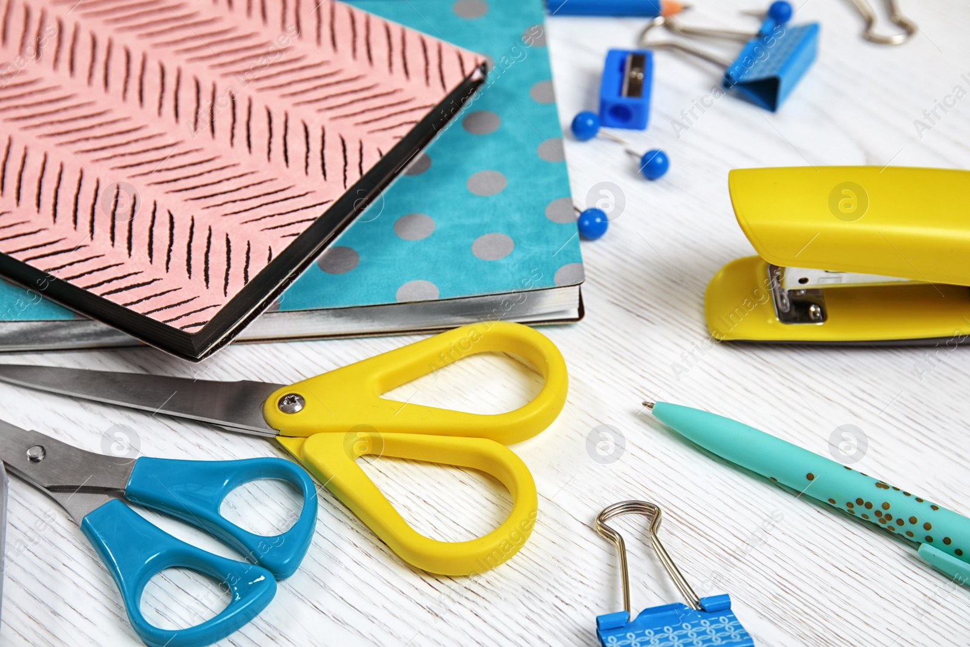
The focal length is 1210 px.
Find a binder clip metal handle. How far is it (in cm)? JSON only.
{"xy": [654, 543], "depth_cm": 27.3}
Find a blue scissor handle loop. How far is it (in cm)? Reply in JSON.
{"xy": [210, 493], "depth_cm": 27.2}
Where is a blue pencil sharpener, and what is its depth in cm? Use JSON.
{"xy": [627, 88], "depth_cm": 37.3}
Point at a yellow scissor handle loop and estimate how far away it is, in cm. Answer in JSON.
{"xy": [414, 362], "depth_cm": 29.7}
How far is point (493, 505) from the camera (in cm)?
28.2
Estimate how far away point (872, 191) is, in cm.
28.7
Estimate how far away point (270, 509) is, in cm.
28.0
